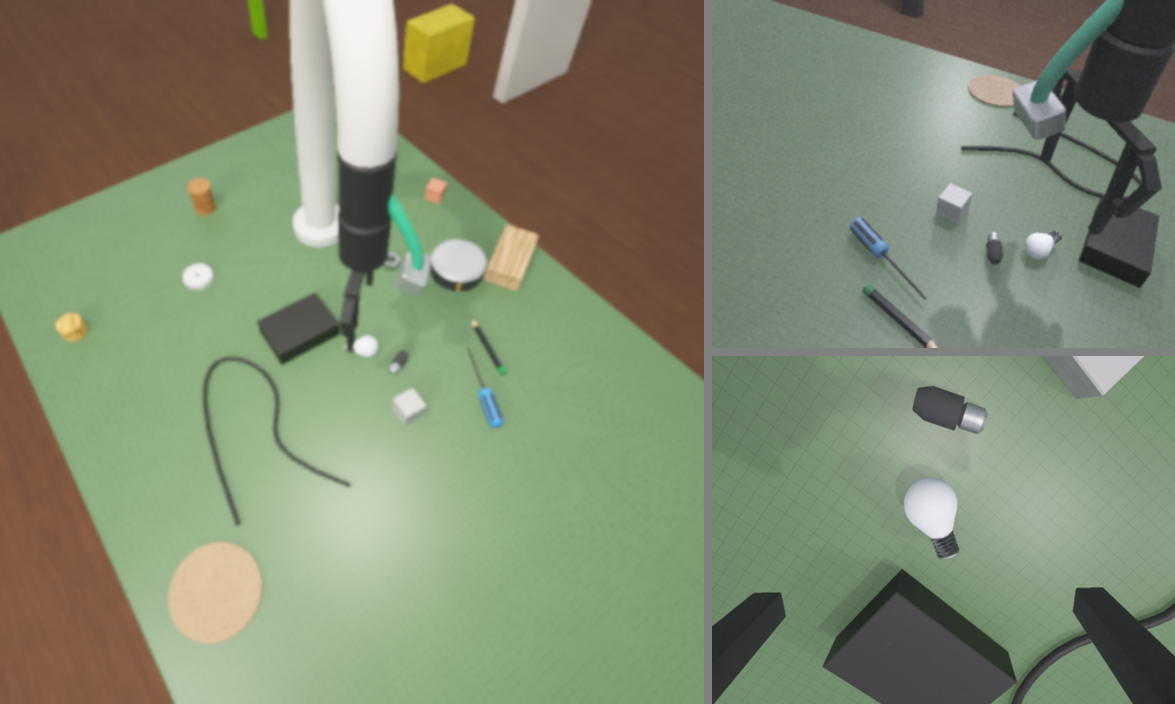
| the plug near (948,409) distance from viewpoint | 15.5 centimeters |
| dist the plug near (948,409) to pixel (1000,417) | 3.4 centimeters |
| lens-to-box near (919,651) distance | 19.0 centimeters |
| relative depth pixel (1150,613) wrt pixel (926,484) | 5.5 centimeters |
| range to the bulb near (933,513) | 16.1 centimeters |
| pixel (720,369) distance from lens | 16.4 centimeters |
